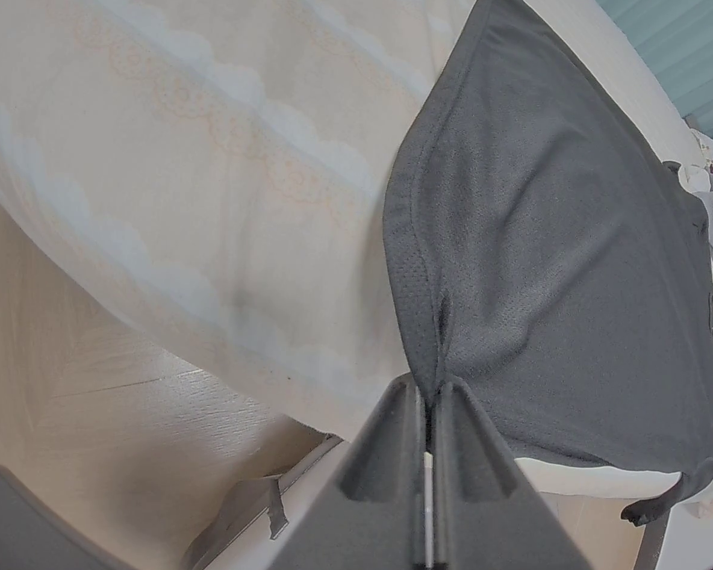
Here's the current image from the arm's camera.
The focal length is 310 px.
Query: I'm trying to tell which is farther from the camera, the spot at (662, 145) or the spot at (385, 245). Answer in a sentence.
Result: Of the spot at (662, 145) and the spot at (385, 245), the one sitting further away is the spot at (662, 145).
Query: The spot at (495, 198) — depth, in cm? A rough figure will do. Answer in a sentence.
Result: Seen from the camera, the spot at (495, 198) lies at a depth of 16cm.
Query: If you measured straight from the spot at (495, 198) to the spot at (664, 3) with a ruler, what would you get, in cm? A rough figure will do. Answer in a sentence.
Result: A string stretched from the spot at (495, 198) to the spot at (664, 3) would measure 174cm.
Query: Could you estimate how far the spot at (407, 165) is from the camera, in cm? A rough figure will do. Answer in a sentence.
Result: Measured from the camera, the spot at (407, 165) is 13cm away.
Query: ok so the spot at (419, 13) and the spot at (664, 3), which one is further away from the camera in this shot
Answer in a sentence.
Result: From the camera's viewpoint, the farther of the spot at (419, 13) and the spot at (664, 3) is the spot at (664, 3).
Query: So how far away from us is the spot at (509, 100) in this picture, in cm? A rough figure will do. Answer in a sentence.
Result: Seen from the camera, the spot at (509, 100) lies at a depth of 18cm.
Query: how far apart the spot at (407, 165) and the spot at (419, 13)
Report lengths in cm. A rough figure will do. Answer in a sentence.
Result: The direct distance between the spot at (407, 165) and the spot at (419, 13) works out to 14cm.
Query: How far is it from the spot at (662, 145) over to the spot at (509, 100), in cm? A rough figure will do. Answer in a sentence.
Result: A string stretched from the spot at (662, 145) to the spot at (509, 100) would measure 54cm.
